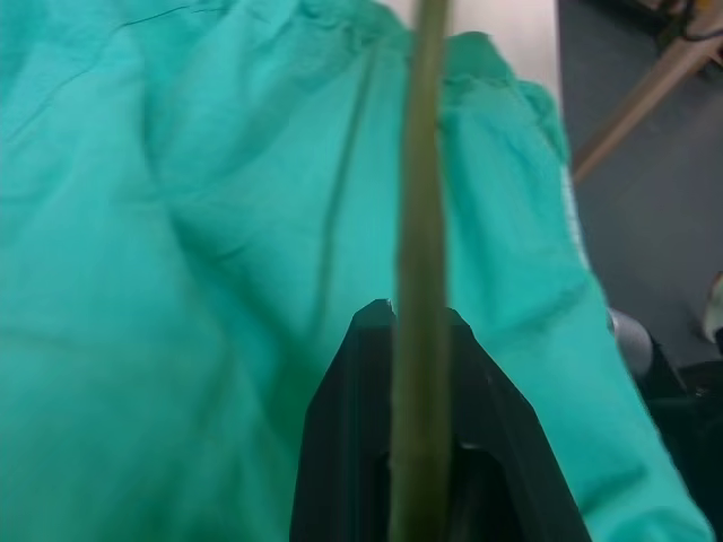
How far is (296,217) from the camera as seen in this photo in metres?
0.153

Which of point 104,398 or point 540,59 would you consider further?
point 540,59

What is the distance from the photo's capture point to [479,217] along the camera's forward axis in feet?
0.605

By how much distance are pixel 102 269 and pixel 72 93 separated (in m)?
0.073

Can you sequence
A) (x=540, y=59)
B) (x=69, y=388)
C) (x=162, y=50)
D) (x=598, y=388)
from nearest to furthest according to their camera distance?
(x=69, y=388) < (x=598, y=388) < (x=162, y=50) < (x=540, y=59)

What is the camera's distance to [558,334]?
149mm

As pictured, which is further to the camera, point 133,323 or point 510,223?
point 510,223

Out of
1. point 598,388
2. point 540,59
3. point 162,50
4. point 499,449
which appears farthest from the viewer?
point 540,59

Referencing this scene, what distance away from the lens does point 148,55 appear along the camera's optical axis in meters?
0.177

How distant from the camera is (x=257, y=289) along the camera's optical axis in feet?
0.444

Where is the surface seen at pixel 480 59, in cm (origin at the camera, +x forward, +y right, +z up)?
(24.4, 6.7, 11.9)

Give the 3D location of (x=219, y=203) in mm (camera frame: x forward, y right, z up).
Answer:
(147, -46, 23)

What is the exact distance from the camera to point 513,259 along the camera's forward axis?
0.571 ft

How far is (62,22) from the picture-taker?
6.66 inches

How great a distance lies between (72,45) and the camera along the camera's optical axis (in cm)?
16.3

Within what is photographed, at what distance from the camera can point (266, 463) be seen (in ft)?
0.357

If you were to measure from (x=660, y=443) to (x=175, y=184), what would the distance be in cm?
17.4

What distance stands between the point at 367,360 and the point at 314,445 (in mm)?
17

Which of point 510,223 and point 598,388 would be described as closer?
point 598,388

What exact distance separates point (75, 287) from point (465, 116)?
0.173 metres

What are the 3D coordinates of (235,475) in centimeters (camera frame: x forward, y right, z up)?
(10.4, -2.9, -4.7)

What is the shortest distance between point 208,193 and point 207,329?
5.1 cm
